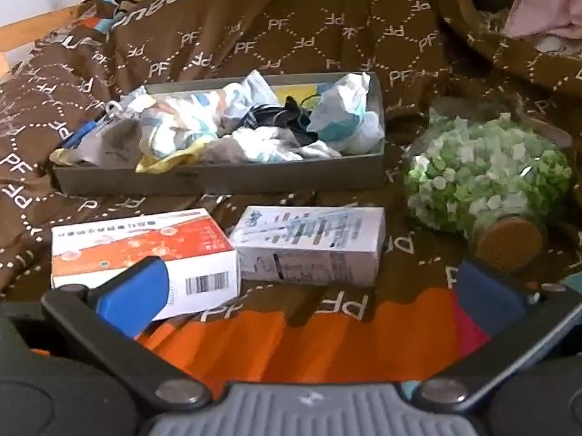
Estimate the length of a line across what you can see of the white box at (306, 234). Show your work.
Actual span ≈ 6.0 cm
Endpoints: (306, 284), (307, 207)
Span in the image = sqrt((307 - 306)^2 + (284 - 207)^2) = 77 px
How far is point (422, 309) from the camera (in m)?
0.25
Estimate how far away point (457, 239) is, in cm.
32.9
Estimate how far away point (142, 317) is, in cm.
10.5
